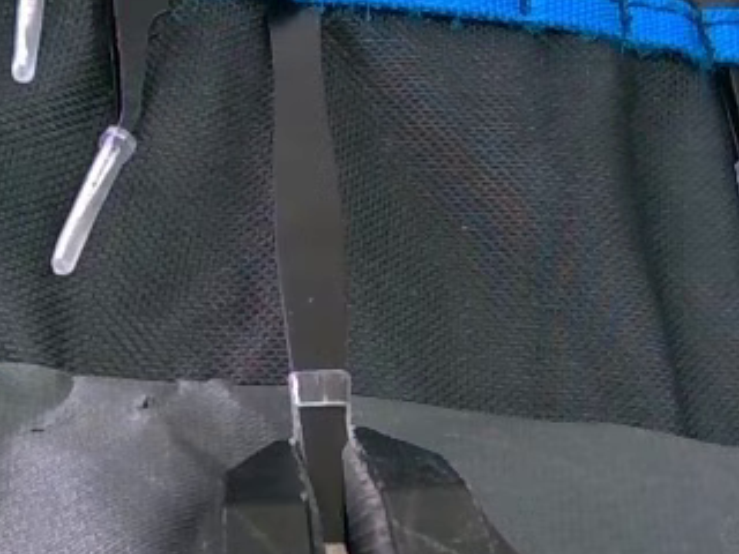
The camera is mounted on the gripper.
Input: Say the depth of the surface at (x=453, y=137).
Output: roughly 15.4 cm
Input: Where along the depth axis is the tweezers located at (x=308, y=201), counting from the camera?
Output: roughly 13.2 cm
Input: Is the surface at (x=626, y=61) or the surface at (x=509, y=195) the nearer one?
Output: the surface at (x=509, y=195)
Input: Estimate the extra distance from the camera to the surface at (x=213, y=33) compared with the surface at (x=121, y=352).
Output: roughly 2.9 cm
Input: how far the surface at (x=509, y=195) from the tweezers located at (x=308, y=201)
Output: roughly 3.7 cm
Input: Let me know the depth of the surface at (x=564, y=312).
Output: roughly 14.9 cm
